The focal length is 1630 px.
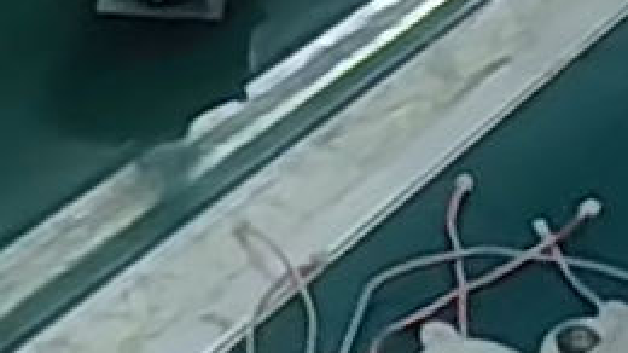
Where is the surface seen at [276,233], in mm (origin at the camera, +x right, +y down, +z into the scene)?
(-10, 16, 454)

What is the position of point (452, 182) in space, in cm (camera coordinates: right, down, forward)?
(4.0, 0.2, 47.9)

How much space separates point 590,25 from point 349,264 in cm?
16.3

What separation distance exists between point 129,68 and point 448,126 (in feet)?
0.39

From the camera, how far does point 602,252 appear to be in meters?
0.46

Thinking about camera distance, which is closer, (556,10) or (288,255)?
(288,255)

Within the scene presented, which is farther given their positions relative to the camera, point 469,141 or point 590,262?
point 469,141

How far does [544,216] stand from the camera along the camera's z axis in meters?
0.47

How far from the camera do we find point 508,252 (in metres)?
0.45

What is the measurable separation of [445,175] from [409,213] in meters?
0.02

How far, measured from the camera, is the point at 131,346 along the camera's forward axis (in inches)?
16.34

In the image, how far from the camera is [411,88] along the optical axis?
1.727 ft

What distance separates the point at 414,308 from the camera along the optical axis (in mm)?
429

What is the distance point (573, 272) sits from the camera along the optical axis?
1.474 ft

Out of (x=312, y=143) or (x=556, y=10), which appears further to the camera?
(x=556, y=10)

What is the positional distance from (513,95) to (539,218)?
0.234 ft

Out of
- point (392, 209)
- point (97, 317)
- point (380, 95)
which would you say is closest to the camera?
point (97, 317)

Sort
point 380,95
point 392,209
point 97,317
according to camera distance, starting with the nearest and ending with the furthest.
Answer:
point 97,317 < point 392,209 < point 380,95

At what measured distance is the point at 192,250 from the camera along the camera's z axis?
447mm

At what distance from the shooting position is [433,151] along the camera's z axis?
49.6 cm

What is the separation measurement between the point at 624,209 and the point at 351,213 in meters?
0.08

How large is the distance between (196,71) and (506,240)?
5.98 inches

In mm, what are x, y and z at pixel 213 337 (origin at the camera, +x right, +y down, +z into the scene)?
(-26, 41, 420)
